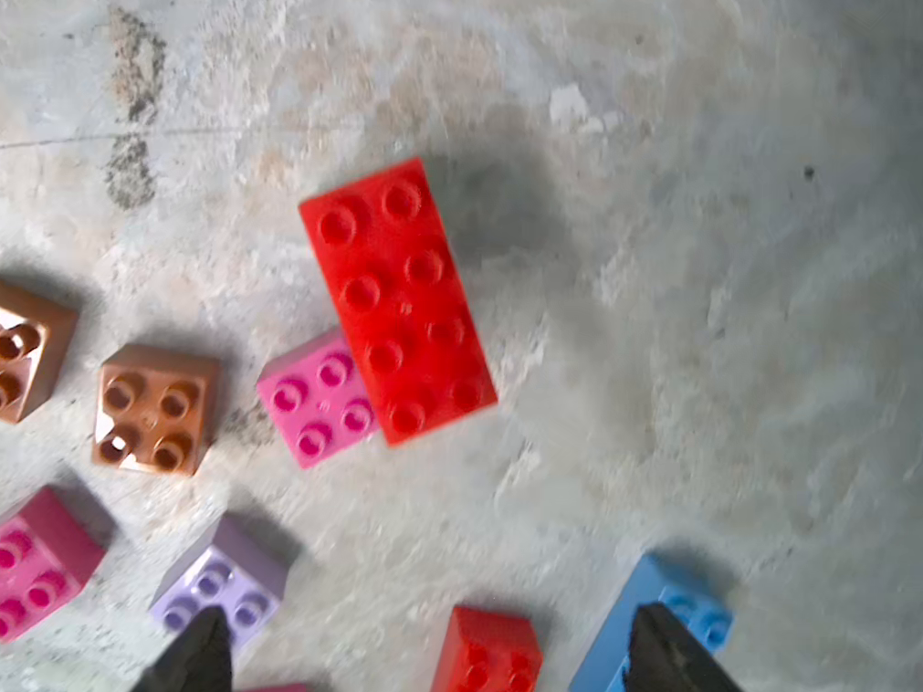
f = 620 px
Q1. To close the sideways distance to the pink brick at column 22, row 570, should the arm shift left or right as seen by the wrist camera?
A1. left

Q2. Switching this landscape shot to portrait by rotating it 90 degrees to the right, is the pink brick at column 22, row 570 below or above the blue brick at column 661, row 581?
A2. above

Q3. Which side of the blue brick at column 661, row 581, right or left in the image, would need padding to protect it from a sideways knock against the lilac square lego brick at column 229, row 577?
A3. left

Q4. Does moving the lilac square lego brick at column 229, row 577 to the image centre require increasing its x-coordinate?
A4. yes

